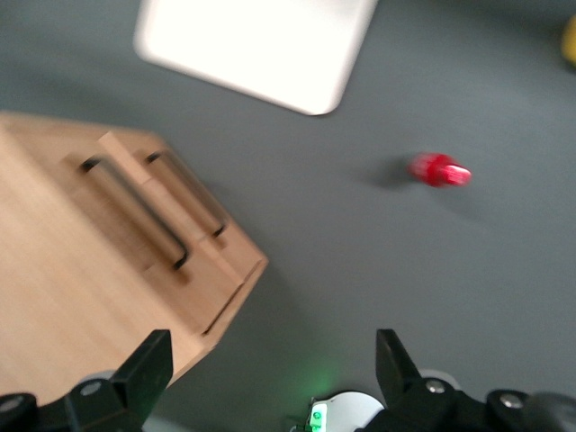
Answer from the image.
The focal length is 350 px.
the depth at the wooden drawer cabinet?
The wooden drawer cabinet is at a depth of 14.2 inches.
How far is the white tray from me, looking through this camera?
The range from the camera to the white tray is 24.2 inches.
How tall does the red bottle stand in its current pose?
The red bottle rises 6.2 inches from the table.
